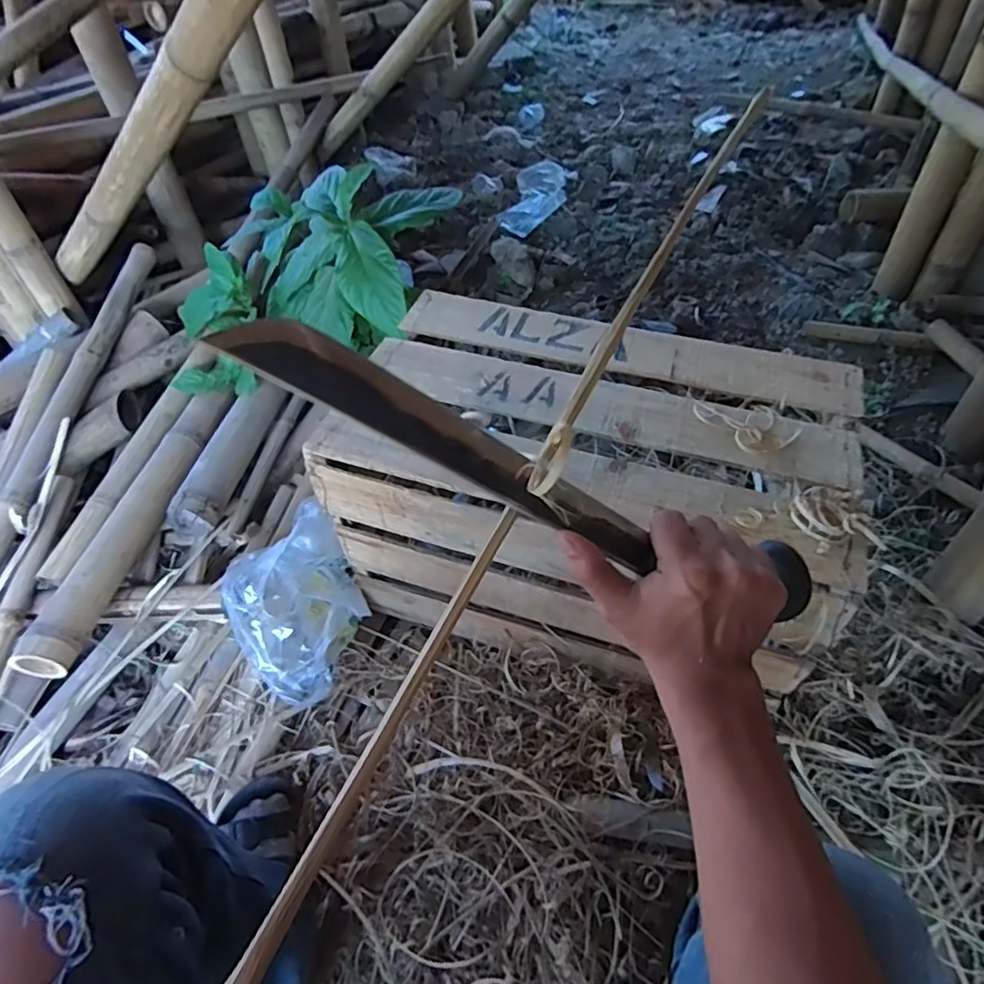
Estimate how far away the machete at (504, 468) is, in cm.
34.7
